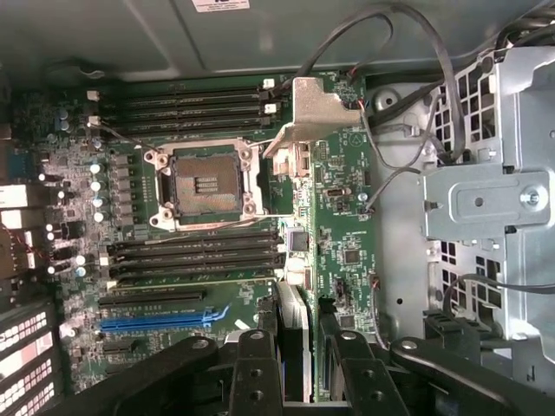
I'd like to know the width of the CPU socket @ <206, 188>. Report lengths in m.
0.086
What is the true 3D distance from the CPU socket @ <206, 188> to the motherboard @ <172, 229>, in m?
0.046
